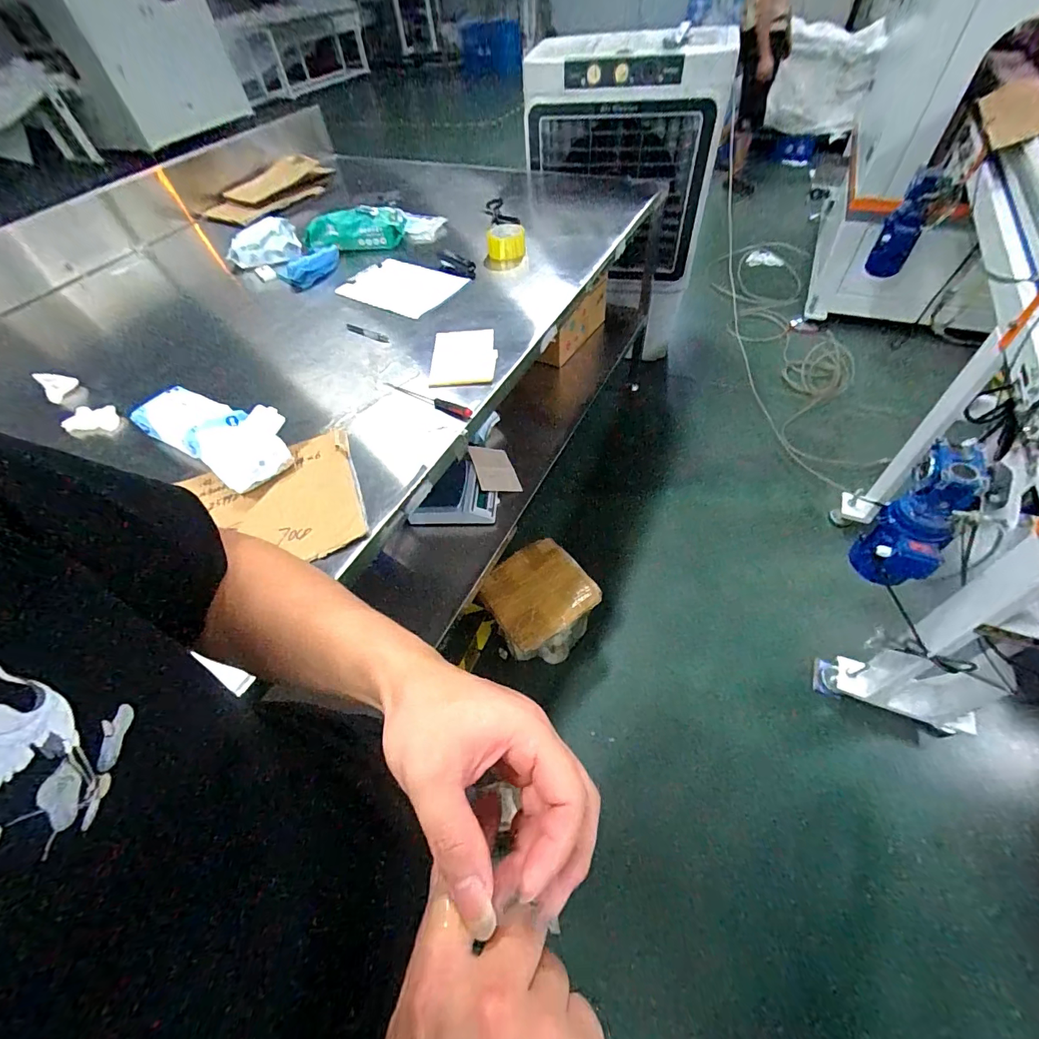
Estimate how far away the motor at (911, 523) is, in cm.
93.7
